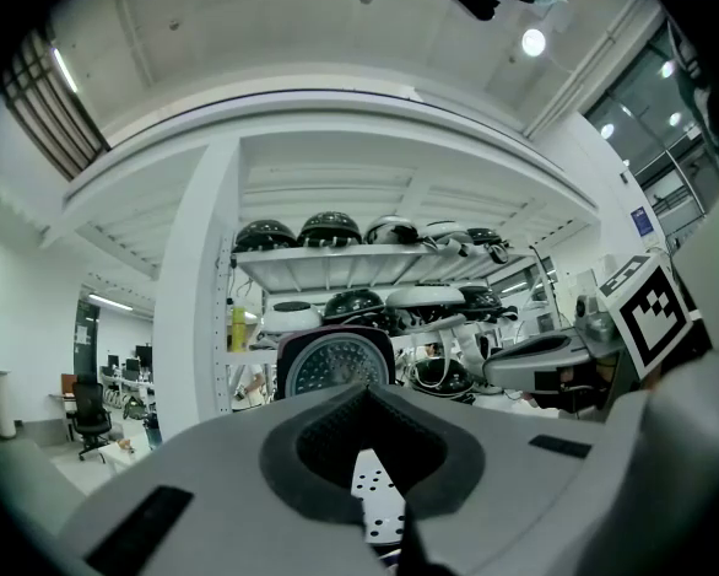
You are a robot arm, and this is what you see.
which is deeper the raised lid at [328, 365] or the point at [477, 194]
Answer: The point at [477, 194] is the more distant one.
